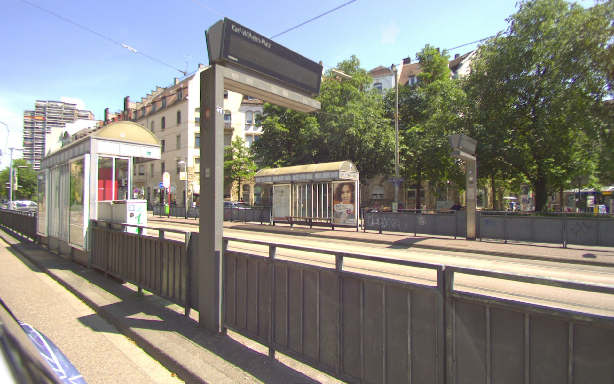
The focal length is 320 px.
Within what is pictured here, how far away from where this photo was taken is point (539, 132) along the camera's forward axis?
16.5m

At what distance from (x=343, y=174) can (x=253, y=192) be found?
34.2m

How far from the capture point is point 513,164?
20251mm

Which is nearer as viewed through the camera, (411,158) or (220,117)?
(220,117)

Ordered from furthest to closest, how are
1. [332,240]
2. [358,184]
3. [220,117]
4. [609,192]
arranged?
[609,192], [358,184], [332,240], [220,117]

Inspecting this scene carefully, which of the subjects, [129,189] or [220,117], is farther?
[129,189]

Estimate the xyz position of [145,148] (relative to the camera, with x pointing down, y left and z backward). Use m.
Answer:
(-0.91, 3.44, -7.03)

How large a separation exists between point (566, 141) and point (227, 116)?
19362 millimetres

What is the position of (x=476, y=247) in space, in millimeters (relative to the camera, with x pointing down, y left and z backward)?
(1554, -4931, -9018)

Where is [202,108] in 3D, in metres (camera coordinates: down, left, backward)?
(-0.84, 1.05, -3.36)

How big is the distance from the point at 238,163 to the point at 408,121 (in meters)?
21.9

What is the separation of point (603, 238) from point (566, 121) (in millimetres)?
11401

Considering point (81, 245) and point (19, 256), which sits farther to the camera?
point (19, 256)

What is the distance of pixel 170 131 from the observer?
47.6 metres

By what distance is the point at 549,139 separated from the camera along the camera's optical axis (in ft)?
53.9

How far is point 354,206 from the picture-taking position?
44.0 feet

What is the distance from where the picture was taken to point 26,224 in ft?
37.2

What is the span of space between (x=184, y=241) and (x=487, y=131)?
16030 millimetres

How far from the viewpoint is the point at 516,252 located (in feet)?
26.7

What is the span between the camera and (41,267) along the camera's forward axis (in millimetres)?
6663

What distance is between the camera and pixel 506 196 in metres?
41.4

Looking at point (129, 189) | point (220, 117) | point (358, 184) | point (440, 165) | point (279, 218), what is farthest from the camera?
point (440, 165)

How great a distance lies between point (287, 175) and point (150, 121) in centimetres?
4630
